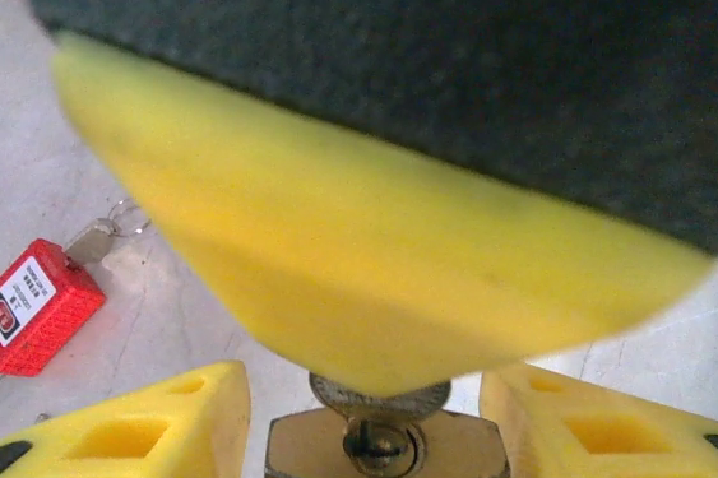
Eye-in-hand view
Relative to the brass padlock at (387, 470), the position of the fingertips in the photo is higher.
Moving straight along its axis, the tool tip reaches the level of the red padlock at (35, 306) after 3.9 inches.
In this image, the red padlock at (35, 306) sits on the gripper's left.
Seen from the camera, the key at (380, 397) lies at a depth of 1.9 inches.
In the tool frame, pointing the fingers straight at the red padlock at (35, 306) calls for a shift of 5.3 inches to the left and 2.3 inches down.
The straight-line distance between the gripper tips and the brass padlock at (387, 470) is 1.5 inches.
